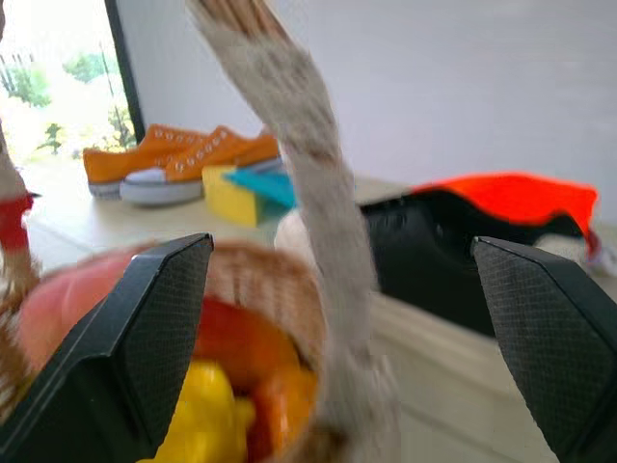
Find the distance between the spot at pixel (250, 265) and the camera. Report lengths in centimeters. It's roughly 25.3 cm from the lens.
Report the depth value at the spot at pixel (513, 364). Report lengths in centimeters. Looks like 8.1 cm.
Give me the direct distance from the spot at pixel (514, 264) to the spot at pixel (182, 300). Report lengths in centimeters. That's roughly 7.1 cm.
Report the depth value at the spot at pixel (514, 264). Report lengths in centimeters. It's 8.2 cm away.
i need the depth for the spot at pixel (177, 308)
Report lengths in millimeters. The depth is 76 mm.
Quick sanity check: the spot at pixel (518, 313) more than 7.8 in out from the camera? Nope.
